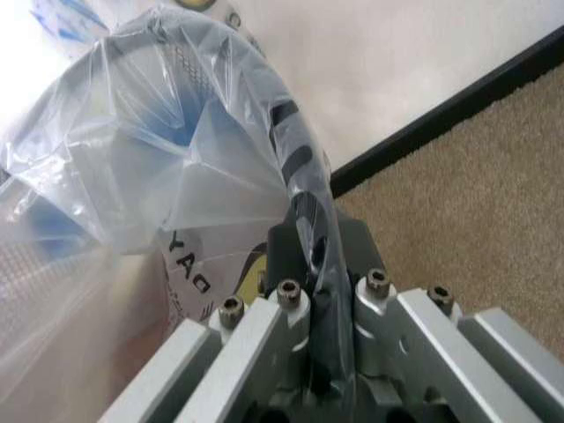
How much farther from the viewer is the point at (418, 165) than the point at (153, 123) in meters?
0.331

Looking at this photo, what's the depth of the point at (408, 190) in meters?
0.489

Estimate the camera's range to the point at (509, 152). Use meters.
0.411

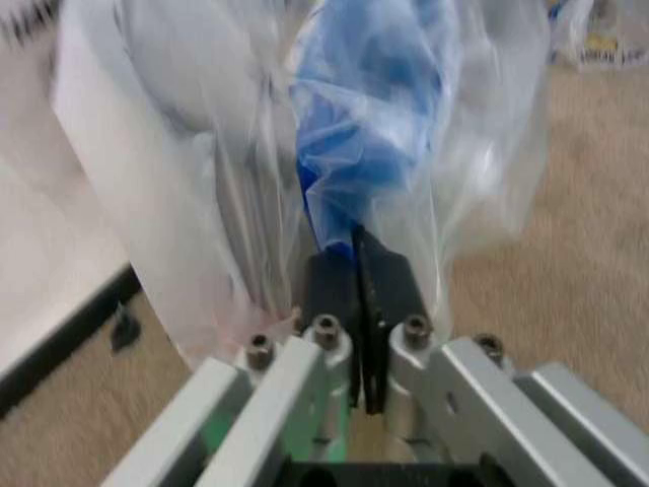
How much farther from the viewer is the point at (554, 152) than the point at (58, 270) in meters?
0.206

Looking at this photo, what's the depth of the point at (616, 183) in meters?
0.617

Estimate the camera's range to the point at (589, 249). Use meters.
0.557

